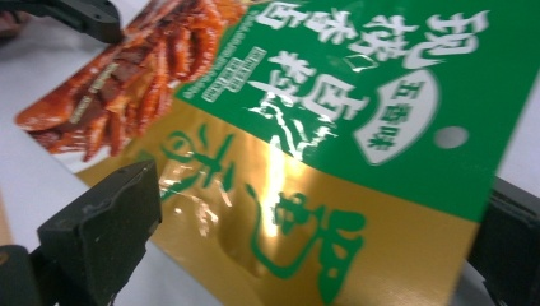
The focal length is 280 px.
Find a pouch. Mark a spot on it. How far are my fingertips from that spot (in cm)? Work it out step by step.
Where the fingertips would meet: pixel (291, 169), depth ≈ 11.2 cm
Pouch: pixel (331, 145), depth ≈ 10.9 cm
Ahead = object depth − fingertip depth = 10.9 − 11.2 = -0.3 cm
Right of the fingertips ≈ 1.6 cm
Down from the fingertips ≈ -0.9 cm
Total distance = √(ahead² + right² + down²) = √((-0.3)² + 1.6² + (-0.9)²) = 1.9 cm
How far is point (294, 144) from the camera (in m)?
0.113
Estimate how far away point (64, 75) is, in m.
0.192
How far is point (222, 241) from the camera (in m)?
0.107
